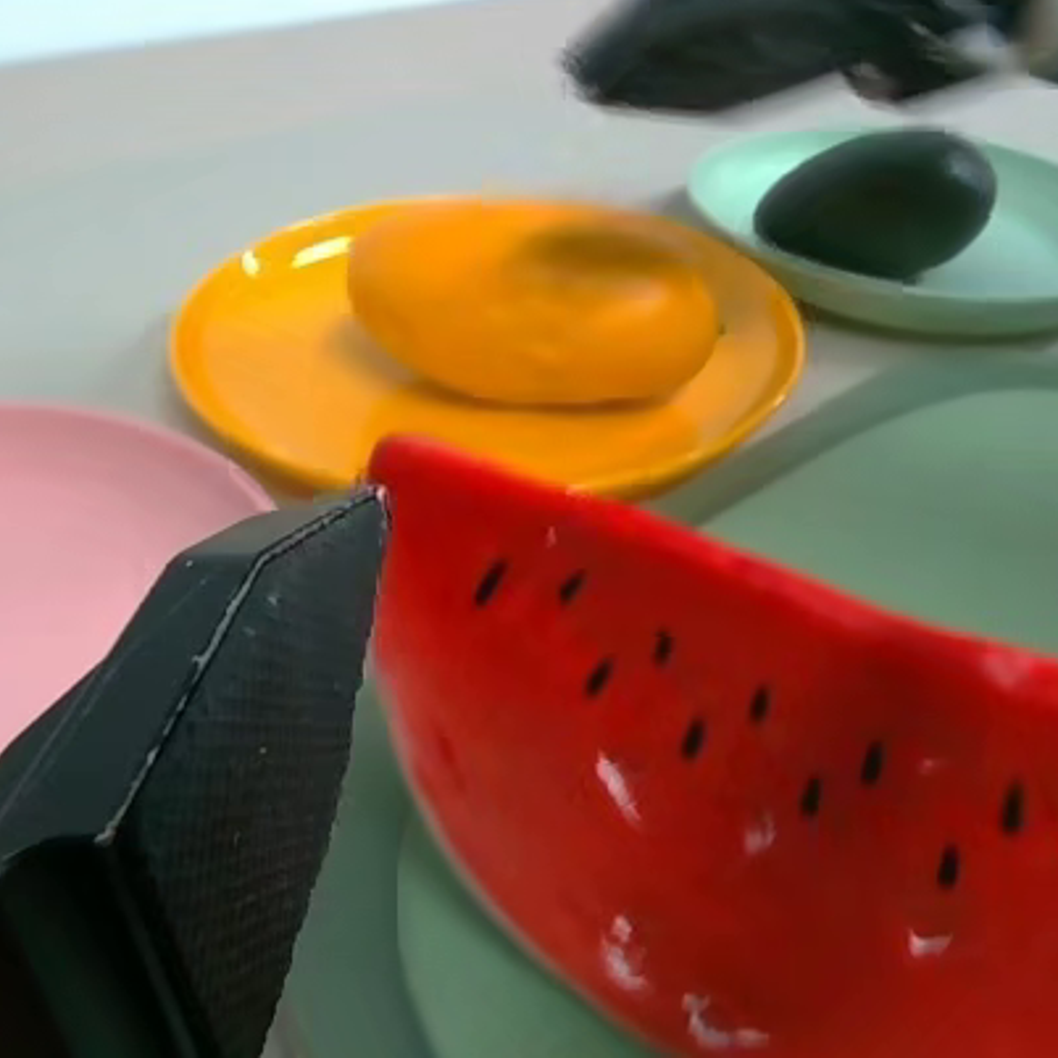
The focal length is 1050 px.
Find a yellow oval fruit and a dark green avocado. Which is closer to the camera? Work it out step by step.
Yellow oval fruit: at (532, 301), depth ≈ 28.9 cm
Dark green avocado: at (875, 198), depth ≈ 38.9 cm
Comparison: 28.9 < 38.9
Closer: yellow oval fruit
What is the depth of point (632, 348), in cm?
29.5
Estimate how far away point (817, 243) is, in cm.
40.0
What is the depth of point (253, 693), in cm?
7.0
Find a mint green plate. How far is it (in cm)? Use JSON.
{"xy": [1046, 256], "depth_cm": 43.2}
